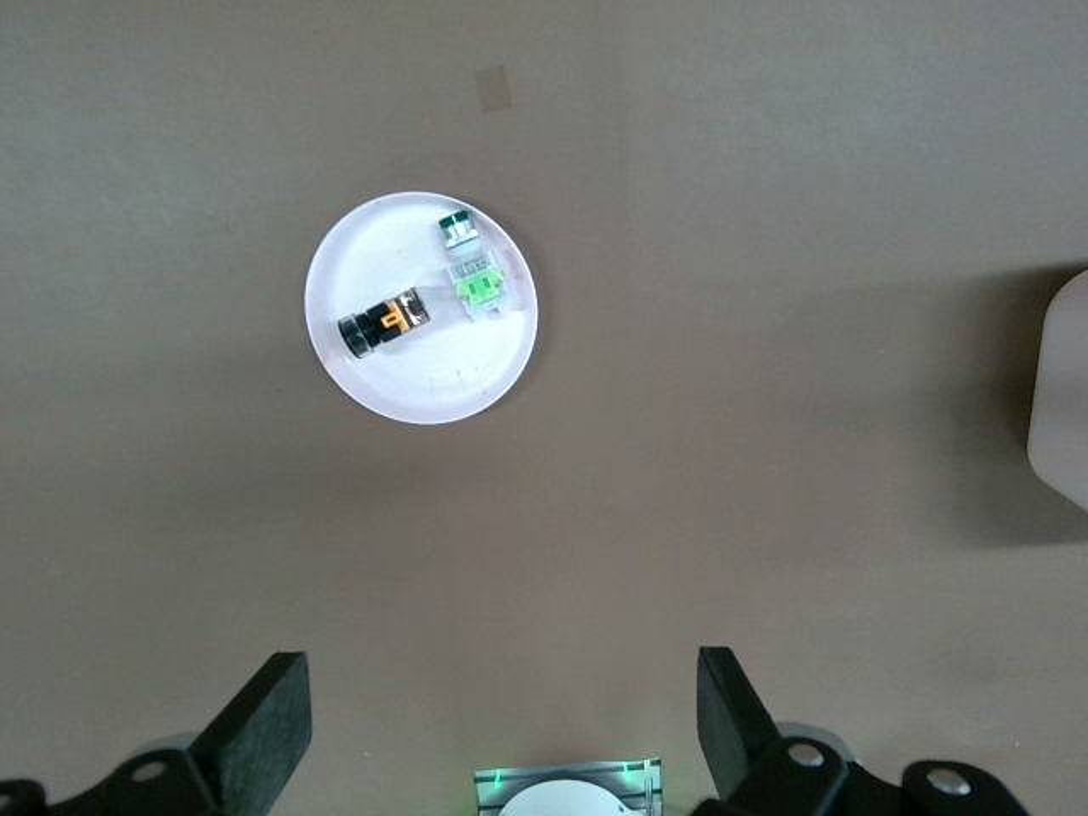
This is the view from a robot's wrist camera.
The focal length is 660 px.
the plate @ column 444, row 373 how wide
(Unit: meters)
Close to 0.185 m.
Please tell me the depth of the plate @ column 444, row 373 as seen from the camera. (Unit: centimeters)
55.4 cm, roughly.
